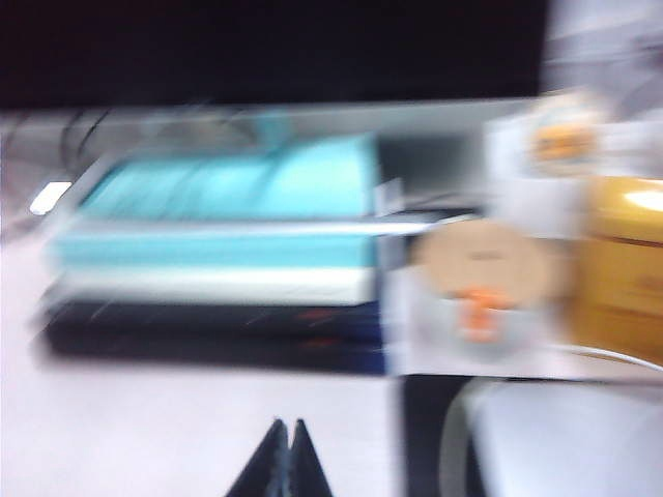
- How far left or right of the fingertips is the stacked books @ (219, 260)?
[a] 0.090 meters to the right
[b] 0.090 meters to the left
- b
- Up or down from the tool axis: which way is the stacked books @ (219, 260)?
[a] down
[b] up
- a
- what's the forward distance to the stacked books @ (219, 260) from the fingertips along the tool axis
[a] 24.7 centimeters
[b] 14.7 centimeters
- a
